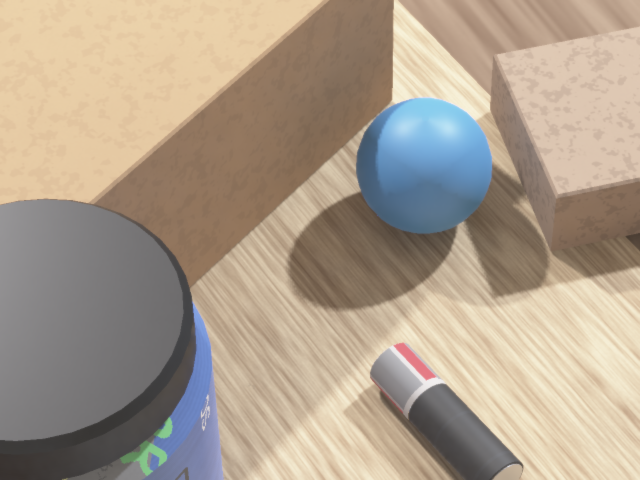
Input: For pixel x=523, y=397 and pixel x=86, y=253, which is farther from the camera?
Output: pixel x=523, y=397
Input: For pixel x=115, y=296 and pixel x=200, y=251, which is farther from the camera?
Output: pixel x=200, y=251
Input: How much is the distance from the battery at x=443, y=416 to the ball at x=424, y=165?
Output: 7.5 centimetres
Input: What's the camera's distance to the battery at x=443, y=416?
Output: 55.7 centimetres
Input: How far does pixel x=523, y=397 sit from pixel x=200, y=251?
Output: 10.2 centimetres
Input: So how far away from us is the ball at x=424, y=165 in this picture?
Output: 58.8 centimetres
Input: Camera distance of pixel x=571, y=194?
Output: 59.3 centimetres
